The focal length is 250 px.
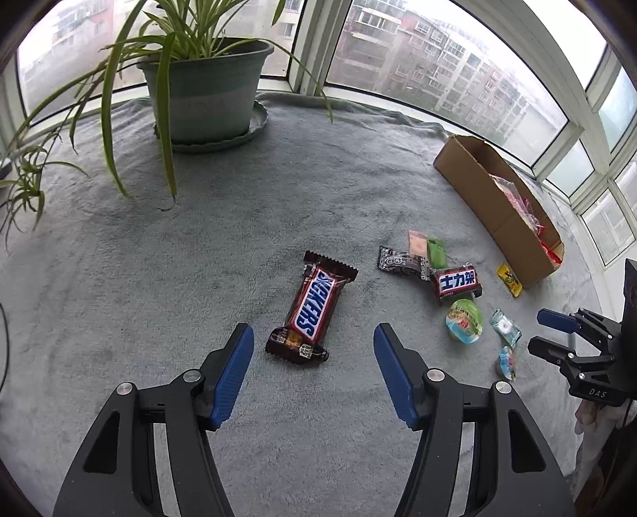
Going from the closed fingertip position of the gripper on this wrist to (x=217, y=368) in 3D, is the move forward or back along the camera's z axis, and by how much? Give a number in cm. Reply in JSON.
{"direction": "back", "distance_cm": 5.1}

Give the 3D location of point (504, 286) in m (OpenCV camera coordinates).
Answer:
(0.248, 0.029, 0.247)

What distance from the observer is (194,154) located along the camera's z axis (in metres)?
0.23

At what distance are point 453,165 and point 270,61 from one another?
0.35 meters

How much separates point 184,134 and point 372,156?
23.8cm

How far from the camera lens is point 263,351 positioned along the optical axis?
0.15 meters

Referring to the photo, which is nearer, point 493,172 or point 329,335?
point 329,335

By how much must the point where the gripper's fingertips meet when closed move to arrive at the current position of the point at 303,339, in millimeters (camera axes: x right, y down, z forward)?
(-6, 14, 24)

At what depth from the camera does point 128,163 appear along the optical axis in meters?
0.21

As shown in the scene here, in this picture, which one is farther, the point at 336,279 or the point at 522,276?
the point at 522,276

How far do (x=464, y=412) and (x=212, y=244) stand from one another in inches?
7.59

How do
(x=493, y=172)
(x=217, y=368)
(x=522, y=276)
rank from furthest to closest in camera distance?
1. (x=493, y=172)
2. (x=522, y=276)
3. (x=217, y=368)

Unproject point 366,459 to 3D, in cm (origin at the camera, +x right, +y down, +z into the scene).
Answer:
(3.7, 13.8, 12.9)

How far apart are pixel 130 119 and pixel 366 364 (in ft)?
1.47

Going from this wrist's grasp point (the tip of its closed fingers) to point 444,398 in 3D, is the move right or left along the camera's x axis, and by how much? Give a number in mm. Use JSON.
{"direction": "right", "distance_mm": 40}

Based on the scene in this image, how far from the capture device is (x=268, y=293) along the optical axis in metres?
0.18

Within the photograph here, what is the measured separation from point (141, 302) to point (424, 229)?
282 millimetres

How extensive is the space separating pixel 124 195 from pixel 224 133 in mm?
126

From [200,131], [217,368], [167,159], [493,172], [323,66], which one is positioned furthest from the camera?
[493,172]

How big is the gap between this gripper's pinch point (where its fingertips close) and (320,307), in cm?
3.2

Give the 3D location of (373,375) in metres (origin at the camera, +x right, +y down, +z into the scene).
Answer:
(0.044, 0.081, 0.163)

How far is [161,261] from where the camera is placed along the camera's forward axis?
6.58 inches

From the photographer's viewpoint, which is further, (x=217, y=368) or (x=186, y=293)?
(x=186, y=293)

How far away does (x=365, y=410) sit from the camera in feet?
0.49

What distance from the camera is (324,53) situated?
0.885ft

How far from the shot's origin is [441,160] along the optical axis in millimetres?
321

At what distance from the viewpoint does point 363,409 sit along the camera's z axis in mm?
149
